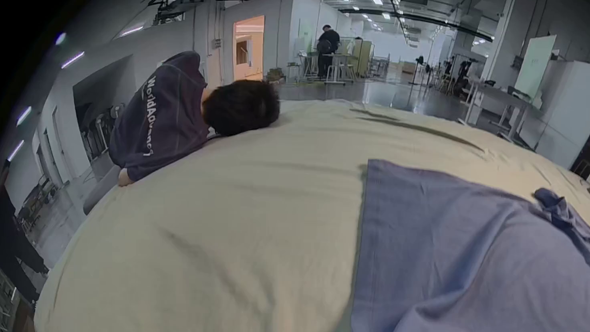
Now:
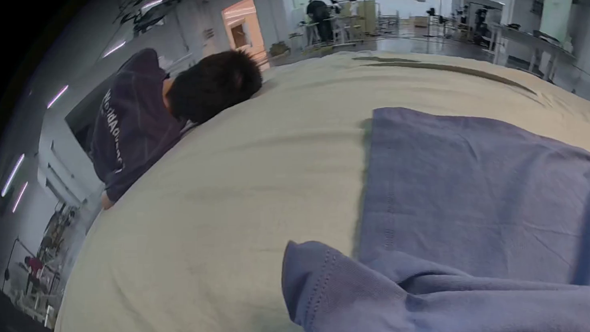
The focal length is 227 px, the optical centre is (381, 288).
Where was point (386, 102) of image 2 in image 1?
[375, 154]
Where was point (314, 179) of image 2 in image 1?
[337, 195]
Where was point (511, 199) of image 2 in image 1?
[442, 215]
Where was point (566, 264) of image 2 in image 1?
[471, 246]
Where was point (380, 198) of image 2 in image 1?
[373, 209]
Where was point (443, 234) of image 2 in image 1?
[404, 227]
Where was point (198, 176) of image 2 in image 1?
[246, 177]
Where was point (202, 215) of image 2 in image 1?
[260, 201]
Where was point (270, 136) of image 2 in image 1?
[301, 163]
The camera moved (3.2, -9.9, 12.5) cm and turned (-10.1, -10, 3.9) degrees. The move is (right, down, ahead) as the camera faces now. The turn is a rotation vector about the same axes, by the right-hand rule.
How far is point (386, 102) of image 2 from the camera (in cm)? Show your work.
Match in image 1: (375, 154)
Lens distortion: too large to triangulate
Estimated depth ≈ 23.7 cm
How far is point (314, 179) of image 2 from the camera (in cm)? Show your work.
Match in image 1: (337, 195)
Lens distortion: too large to triangulate
Estimated depth ≈ 17.0 cm
